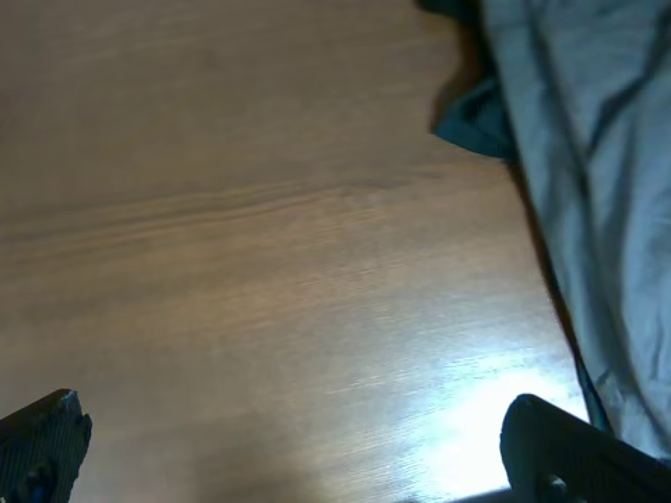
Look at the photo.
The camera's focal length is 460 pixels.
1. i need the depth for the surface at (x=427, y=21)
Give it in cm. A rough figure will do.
The surface at (x=427, y=21) sits about 47 centimetres away.
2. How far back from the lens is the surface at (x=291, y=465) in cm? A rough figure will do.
About 42 centimetres.
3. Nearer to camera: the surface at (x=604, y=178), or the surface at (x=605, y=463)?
Going with the surface at (x=605, y=463).
